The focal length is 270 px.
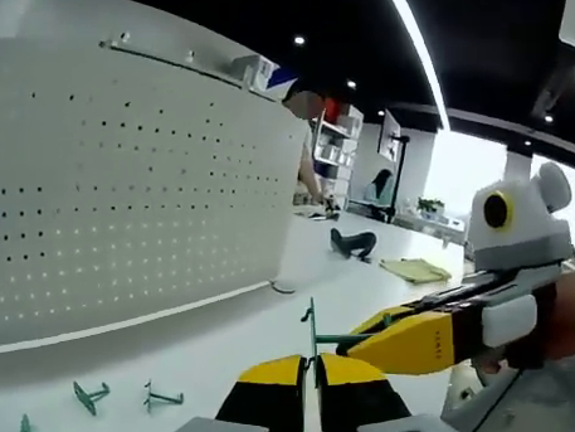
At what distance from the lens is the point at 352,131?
15.868ft

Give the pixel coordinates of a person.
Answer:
(305, 136)

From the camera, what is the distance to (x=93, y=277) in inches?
11.01

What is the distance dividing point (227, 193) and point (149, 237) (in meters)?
0.149

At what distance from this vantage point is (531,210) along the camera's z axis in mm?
109

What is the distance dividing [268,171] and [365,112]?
5.726 metres

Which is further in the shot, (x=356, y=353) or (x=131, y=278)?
(x=131, y=278)

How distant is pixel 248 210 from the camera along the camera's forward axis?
483mm

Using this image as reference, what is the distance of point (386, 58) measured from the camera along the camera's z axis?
323.1 cm

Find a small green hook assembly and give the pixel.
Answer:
(312, 323)

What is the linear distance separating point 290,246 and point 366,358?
0.806m

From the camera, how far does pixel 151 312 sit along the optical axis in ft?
1.194

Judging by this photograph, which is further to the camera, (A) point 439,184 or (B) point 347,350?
(A) point 439,184

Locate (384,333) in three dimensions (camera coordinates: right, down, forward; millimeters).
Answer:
(43, 52, 105)

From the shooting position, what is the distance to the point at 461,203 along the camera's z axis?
14.663 ft

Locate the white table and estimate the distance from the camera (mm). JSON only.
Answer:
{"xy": [225, 338], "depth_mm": 366}

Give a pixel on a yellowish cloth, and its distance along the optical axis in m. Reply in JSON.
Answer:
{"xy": [415, 268], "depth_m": 0.846}

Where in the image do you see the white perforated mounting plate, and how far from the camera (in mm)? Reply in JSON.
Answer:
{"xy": [98, 187], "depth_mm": 266}

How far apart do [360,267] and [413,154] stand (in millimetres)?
5125

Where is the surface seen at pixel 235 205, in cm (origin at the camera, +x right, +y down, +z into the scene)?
(-9.0, -1.8, 45.7)

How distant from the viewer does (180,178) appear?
35.9 cm

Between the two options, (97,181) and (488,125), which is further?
(488,125)
